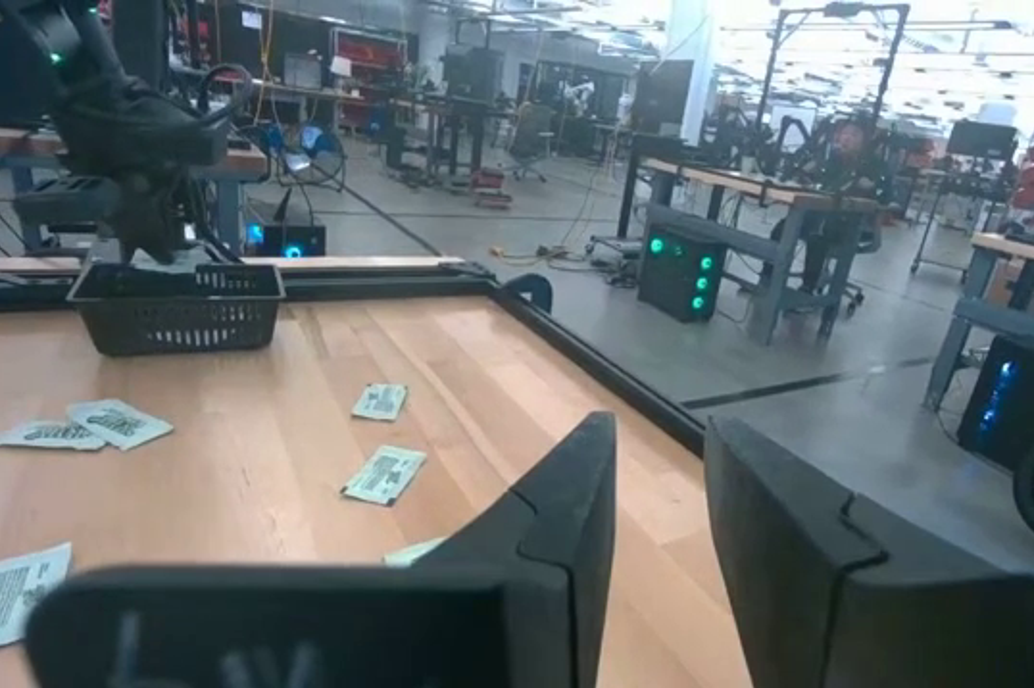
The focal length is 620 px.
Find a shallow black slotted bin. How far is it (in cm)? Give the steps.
Pixel: (204, 310)
Edge pixels: (175, 275), (175, 352)
Size in pixels = 352 - 275 = 77 px
Physical size ≈ 6.7 cm
Depth = focal length · physical size / size in pixels = 620 · 6.7 / 77 = 53.9 cm
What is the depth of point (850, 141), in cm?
313.1
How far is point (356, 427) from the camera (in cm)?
47.2
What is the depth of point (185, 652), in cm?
3.4
